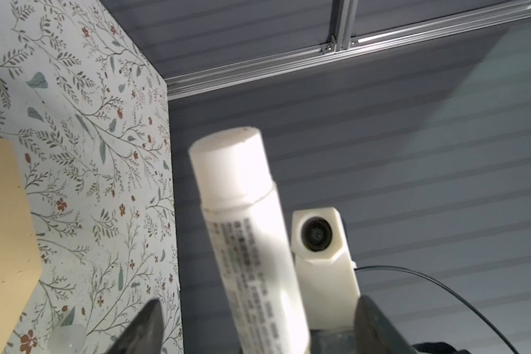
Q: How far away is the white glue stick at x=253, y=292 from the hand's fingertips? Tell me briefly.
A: The white glue stick at x=253, y=292 sits 7 mm from the gripper's fingertips.
